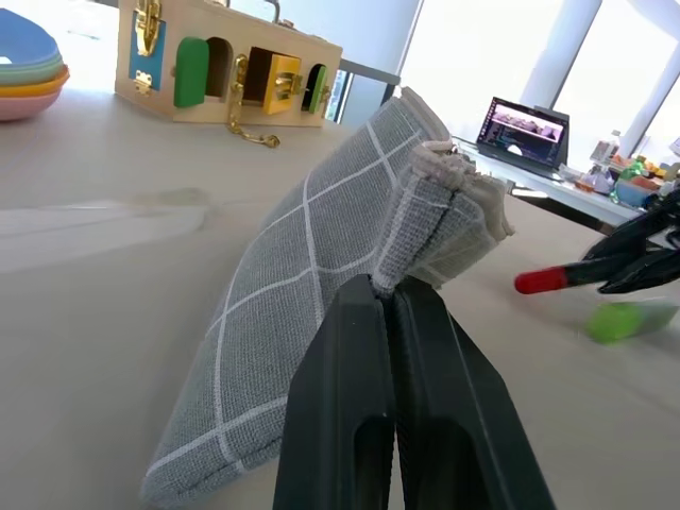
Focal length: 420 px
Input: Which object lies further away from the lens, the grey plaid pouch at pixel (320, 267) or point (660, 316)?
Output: Comparing the grey plaid pouch at pixel (320, 267) with point (660, 316), the object at greater depth is point (660, 316).
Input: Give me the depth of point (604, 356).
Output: The distance from the camera to point (604, 356) is 10.1 in.
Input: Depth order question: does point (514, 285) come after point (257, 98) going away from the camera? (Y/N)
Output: N.
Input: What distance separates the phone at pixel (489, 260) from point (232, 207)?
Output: I don't see a phone.
